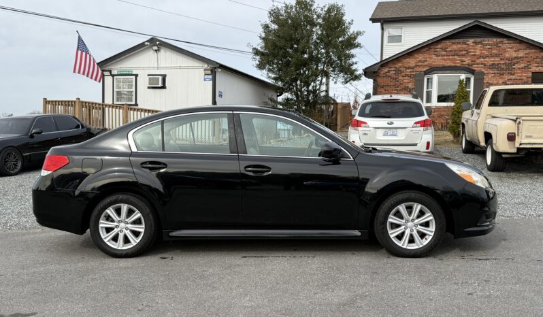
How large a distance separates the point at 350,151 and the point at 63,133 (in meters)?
10.6

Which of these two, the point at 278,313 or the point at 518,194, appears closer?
the point at 278,313

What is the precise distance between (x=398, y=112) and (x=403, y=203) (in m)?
5.52

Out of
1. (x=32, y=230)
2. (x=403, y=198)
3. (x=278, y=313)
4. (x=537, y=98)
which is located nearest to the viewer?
(x=278, y=313)

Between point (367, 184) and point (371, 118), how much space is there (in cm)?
542

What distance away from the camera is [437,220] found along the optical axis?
4.95 metres

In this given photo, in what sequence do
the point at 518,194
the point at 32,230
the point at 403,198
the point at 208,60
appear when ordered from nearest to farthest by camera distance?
the point at 403,198 → the point at 32,230 → the point at 518,194 → the point at 208,60

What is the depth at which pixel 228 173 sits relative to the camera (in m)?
5.02

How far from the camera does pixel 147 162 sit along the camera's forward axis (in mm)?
5059

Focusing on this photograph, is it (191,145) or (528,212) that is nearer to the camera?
(191,145)

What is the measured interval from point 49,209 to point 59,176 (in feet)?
1.17

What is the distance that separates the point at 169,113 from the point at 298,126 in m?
1.39

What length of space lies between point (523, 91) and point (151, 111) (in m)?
13.2

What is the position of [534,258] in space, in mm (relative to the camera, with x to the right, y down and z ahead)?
(2669, 1018, 4996)

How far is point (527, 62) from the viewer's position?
20938mm

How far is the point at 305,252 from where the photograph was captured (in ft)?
17.5

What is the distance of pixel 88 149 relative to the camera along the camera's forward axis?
516 cm

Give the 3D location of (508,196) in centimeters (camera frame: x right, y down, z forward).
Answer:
(412, 67, 855)

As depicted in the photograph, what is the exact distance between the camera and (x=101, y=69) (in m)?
21.8

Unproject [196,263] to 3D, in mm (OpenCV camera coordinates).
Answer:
(-759, 1061, 4969)

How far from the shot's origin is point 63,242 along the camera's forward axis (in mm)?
5863

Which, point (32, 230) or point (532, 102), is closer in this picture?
point (32, 230)

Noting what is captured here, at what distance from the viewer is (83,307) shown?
3.84 m
